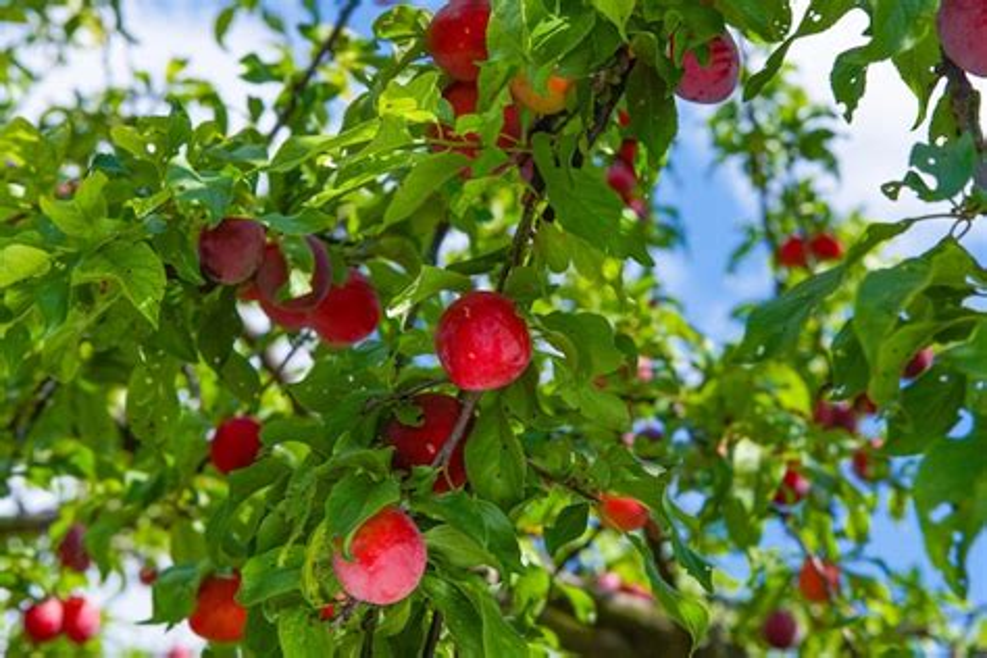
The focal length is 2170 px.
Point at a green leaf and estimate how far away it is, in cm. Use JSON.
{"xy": [894, 302], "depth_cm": 80.8}
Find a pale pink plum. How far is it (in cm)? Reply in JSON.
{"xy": [382, 559], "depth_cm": 89.6}
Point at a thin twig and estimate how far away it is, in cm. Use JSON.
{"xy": [529, 228], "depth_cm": 103.4}
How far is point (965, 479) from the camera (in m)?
0.784
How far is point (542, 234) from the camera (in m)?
1.048
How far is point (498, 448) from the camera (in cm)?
98.8
